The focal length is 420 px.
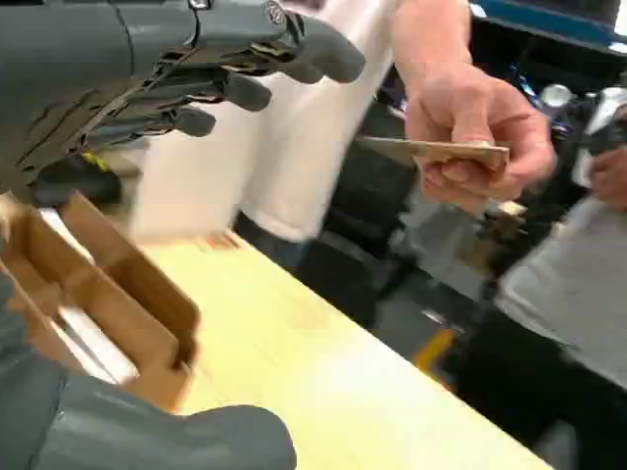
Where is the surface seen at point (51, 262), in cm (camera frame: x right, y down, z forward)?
(-22.6, 2.4, 34.8)

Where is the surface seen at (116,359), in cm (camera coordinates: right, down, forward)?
(-14.9, 9.4, 30.6)

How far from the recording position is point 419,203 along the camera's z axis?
3.017 m

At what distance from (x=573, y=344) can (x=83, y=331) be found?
706 mm

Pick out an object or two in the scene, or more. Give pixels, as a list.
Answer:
- card (435,150)

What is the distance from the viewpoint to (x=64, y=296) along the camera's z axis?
0.321 metres

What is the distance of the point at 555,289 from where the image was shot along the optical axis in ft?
2.335

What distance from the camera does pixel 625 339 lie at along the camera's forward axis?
2.082ft

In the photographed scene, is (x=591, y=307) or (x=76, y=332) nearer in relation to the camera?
(x=76, y=332)

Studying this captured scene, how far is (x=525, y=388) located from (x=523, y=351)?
6.6cm

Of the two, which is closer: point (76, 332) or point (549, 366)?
point (76, 332)

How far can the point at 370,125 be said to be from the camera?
5.379 ft

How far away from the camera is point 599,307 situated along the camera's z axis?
2.163ft

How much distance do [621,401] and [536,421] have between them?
0.143 metres

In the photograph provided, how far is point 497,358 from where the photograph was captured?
786mm

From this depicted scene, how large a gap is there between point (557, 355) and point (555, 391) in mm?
62

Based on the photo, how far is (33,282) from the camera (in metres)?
0.346
